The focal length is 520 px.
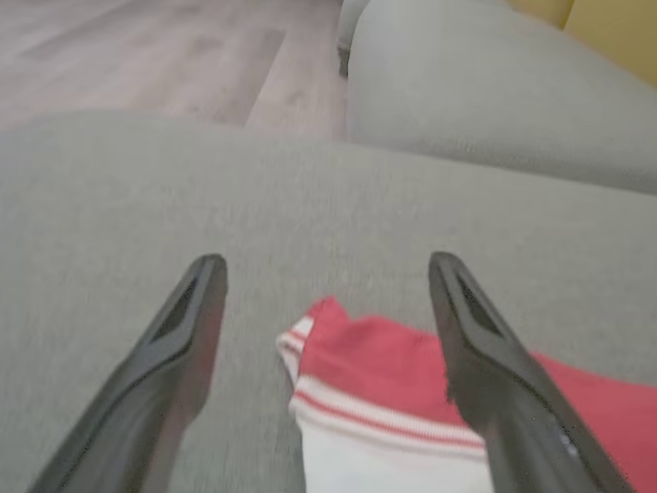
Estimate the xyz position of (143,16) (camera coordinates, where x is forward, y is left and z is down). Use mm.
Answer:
(2089, 769, -958)

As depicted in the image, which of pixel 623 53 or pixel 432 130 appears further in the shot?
pixel 623 53

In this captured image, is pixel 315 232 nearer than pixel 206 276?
No

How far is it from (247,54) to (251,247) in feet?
5.84

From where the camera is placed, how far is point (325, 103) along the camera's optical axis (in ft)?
5.32

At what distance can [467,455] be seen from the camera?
0.19 metres

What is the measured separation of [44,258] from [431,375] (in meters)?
0.20

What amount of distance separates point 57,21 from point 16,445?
6.824ft

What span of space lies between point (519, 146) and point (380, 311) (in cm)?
43.8

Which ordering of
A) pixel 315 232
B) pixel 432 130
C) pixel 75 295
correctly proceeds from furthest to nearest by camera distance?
pixel 432 130 > pixel 315 232 > pixel 75 295

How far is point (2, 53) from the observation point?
4.922 ft

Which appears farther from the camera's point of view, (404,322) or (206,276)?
(404,322)

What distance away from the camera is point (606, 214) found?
1.306 ft

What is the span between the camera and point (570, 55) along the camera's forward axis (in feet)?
3.29

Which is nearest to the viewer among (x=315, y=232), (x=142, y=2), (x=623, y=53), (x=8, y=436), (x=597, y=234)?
(x=8, y=436)

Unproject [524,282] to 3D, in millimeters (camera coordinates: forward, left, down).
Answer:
(300, -114, 21)

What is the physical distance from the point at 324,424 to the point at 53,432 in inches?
3.96

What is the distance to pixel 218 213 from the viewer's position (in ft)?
1.04

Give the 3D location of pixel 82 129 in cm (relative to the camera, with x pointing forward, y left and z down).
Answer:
(40.5, 19.7, -9.4)

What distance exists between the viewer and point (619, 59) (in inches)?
47.75

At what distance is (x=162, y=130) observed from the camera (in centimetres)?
41.9

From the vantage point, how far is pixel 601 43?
1314 mm

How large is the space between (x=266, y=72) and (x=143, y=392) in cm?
181.7
